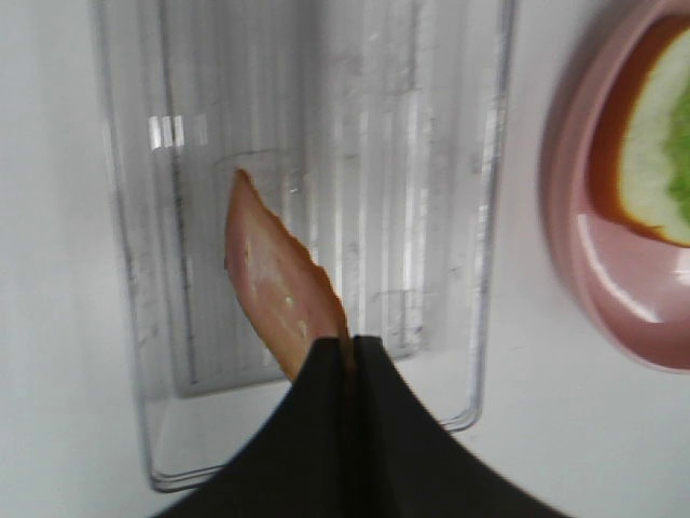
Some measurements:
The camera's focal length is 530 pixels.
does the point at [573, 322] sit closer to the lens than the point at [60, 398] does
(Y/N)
N.
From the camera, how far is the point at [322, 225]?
About 23.6 centimeters.
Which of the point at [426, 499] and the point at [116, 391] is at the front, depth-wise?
The point at [426, 499].
